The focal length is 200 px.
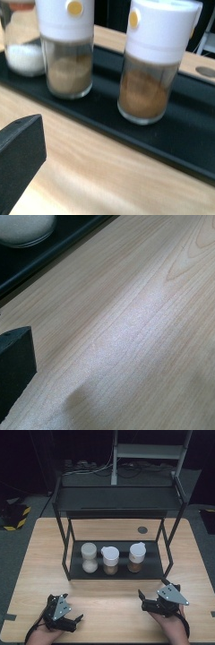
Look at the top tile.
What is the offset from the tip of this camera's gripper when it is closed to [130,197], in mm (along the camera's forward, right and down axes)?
(59, 4, 73)

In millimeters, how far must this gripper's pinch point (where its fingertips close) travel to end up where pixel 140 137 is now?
108

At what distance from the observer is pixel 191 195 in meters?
0.175

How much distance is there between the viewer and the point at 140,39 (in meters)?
0.169

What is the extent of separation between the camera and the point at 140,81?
0.193 m

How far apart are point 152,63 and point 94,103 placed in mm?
105

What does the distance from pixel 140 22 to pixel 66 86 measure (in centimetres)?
12.1

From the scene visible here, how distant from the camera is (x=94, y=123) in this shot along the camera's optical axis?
0.221m

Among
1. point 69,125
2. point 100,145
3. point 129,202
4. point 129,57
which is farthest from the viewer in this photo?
point 69,125

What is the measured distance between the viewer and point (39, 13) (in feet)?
0.647

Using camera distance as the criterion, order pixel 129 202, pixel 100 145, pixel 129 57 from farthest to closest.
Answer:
pixel 100 145 → pixel 129 57 → pixel 129 202

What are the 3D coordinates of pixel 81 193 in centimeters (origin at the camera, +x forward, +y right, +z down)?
(17.1, -2.3, 7.5)

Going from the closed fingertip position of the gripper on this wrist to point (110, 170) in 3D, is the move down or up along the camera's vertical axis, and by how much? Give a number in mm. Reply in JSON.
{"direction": "down", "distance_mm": 55}

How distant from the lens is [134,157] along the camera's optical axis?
0.673 ft

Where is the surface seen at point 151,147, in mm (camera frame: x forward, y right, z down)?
(201, 47, 42)

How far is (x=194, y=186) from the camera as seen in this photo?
0.598ft

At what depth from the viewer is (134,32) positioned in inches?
6.75

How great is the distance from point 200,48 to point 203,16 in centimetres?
28.7

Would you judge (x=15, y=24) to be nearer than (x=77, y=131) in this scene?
No

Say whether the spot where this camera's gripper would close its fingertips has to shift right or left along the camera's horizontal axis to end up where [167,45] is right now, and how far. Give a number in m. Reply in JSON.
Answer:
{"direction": "right", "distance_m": 0.036}

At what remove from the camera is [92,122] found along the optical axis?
0.729ft

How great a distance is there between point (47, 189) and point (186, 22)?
0.186m

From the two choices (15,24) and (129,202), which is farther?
(15,24)

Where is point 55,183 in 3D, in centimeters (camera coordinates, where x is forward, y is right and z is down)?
(17.7, -4.6, 6.8)

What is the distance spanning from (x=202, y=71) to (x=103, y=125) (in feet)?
0.934

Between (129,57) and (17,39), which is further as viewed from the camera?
(17,39)

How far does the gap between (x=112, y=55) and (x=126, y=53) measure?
0.635 feet
